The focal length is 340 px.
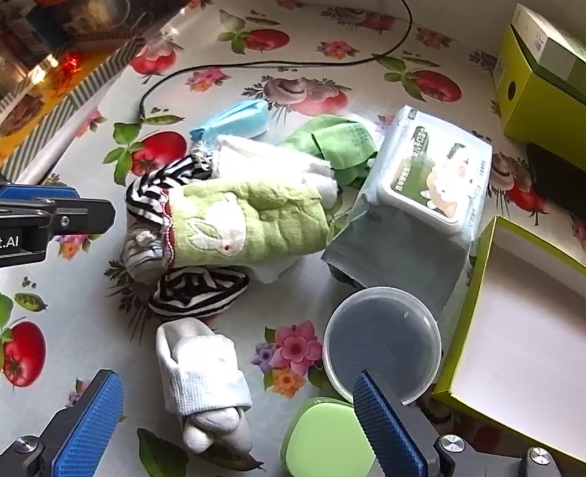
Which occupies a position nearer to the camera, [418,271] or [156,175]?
[418,271]

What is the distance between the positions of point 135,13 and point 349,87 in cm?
44.0

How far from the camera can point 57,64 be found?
1.678 feet

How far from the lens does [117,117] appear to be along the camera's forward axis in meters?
0.377

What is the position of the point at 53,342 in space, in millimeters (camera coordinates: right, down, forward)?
(-217, 91, 243)

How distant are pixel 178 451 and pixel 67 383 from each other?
0.392 ft

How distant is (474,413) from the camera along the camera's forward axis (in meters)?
0.187

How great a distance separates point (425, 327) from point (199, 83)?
1.258ft

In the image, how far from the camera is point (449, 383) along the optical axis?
189 millimetres

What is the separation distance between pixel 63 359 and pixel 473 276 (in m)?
0.357

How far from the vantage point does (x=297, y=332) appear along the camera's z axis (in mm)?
244

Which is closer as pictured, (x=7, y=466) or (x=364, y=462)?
(x=7, y=466)

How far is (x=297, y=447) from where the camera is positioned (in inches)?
6.05

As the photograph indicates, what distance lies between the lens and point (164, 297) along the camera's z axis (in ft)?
0.779

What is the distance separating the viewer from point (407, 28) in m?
0.452

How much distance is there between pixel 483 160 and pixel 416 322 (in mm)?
152

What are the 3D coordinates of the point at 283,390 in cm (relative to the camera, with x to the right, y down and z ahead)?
(-0.4, 10.7, 22.4)

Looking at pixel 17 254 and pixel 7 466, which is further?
pixel 17 254

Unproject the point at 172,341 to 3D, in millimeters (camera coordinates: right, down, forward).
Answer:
(-80, 68, 210)

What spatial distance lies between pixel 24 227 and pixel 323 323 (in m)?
0.206

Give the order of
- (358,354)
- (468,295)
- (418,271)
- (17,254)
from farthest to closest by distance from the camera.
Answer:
1. (468,295)
2. (418,271)
3. (358,354)
4. (17,254)

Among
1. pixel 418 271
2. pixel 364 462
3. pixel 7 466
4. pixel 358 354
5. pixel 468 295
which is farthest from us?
pixel 468 295

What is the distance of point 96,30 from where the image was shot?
0.482 meters
